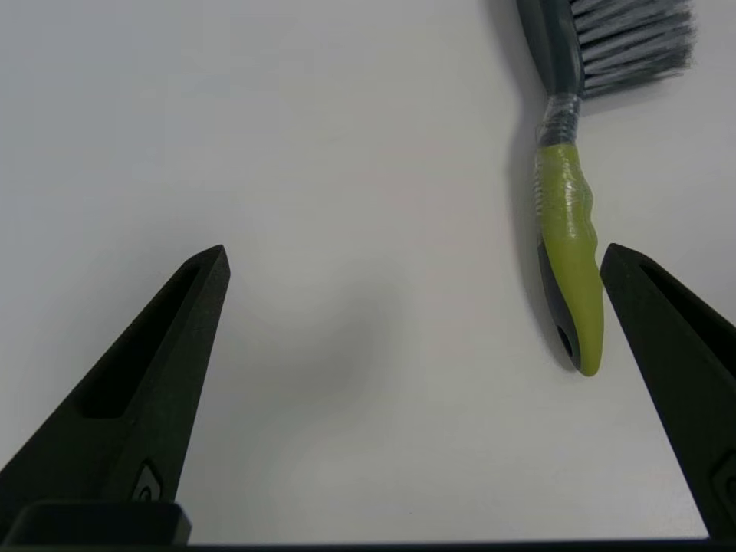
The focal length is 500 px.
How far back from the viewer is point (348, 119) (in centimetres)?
29.9

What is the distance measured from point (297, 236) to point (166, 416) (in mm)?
211

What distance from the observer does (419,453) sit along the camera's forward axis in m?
0.254

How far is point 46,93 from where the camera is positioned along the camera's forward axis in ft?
1.116

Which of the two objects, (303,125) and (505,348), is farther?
(303,125)

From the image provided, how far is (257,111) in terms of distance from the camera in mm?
310

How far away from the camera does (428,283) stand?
27.1 centimetres

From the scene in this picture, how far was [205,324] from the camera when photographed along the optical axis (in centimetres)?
10.3

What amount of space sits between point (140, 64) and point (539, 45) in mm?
253

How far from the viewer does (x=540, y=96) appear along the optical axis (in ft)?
0.928

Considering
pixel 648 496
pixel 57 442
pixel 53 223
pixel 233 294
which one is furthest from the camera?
pixel 53 223

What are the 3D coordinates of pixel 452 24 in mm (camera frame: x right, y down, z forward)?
(52, -153, 301)

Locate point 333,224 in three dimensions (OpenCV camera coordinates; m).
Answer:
(-0.019, -0.030, 0.287)

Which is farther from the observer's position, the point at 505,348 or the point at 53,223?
the point at 53,223

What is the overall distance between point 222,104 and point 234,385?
6.86 inches

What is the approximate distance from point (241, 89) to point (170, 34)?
2.73 inches

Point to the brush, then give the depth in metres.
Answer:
(570, 253), 0.236 metres

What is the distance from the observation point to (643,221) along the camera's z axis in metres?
0.259
